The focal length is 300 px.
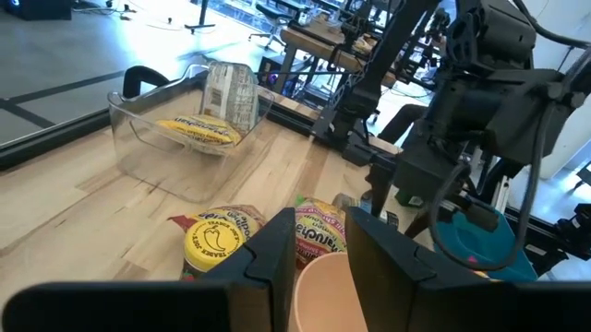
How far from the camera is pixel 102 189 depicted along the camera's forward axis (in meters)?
0.384

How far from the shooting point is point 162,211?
39.0cm

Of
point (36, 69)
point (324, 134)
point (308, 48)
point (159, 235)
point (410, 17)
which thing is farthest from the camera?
point (36, 69)

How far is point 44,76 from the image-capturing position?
82.01 inches

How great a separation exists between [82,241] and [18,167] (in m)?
0.147

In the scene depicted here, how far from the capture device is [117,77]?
2416 mm

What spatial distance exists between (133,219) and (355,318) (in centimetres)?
29.0

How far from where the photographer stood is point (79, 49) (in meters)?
2.589

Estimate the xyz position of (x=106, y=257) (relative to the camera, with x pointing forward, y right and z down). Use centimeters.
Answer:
(31.4, -20.2, 9.4)

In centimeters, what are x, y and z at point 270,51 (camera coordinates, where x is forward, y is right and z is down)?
(410.3, -37.3, -162.0)

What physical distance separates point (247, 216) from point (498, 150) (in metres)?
0.261

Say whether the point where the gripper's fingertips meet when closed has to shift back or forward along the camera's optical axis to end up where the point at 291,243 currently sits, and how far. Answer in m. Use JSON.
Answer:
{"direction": "back", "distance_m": 0.027}

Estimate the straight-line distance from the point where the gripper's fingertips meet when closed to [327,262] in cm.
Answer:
22.0

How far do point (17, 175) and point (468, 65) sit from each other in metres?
0.521

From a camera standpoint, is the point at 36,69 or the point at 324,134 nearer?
the point at 324,134

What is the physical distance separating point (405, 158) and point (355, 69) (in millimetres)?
1654

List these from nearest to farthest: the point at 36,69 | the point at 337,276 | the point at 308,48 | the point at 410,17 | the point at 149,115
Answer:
the point at 337,276 < the point at 149,115 < the point at 410,17 < the point at 308,48 < the point at 36,69

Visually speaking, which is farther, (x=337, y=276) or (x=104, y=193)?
(x=104, y=193)

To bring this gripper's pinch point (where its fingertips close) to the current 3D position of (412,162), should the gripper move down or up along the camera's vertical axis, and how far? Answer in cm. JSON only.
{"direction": "up", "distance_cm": 2.5}

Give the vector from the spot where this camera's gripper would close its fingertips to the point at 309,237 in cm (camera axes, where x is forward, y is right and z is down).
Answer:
(27.2, 0.6, 6.8)

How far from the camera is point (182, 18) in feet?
13.680

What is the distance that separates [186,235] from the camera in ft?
0.792

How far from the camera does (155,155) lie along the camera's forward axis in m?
0.388

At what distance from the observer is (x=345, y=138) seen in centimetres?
70.7

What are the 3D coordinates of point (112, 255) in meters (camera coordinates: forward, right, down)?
(0.318, -0.198, 0.093)

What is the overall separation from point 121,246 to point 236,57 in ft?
12.328

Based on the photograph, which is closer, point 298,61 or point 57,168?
point 57,168
